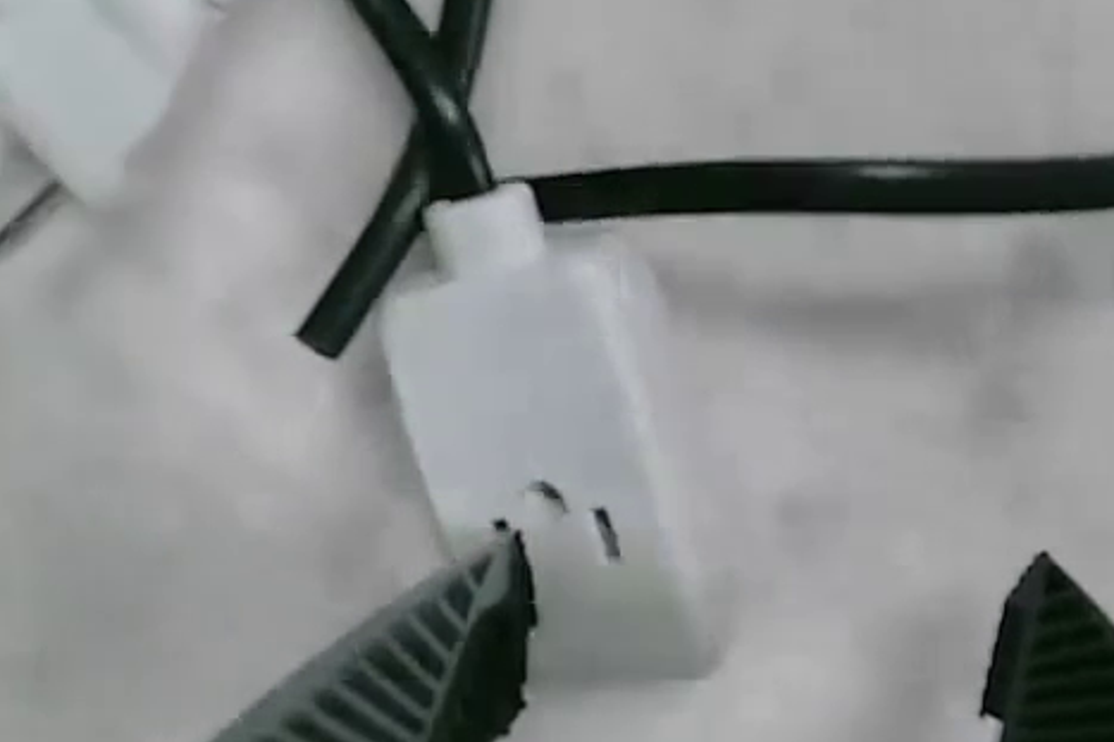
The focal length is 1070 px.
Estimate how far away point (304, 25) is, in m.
0.124
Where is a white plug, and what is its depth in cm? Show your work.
Pixel: (530, 375)
Opposite edges: (420, 467), (672, 415)
Apparent size = sqrt((672 - 420)**2 + (467 - 415)**2) = 257 px
Real size ~ 3.2 cm
Depth = focal length * real size / apparent size = 1070 * 3.2 / 257 = 13.3 cm
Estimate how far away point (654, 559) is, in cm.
13.2
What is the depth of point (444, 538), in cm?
13.9
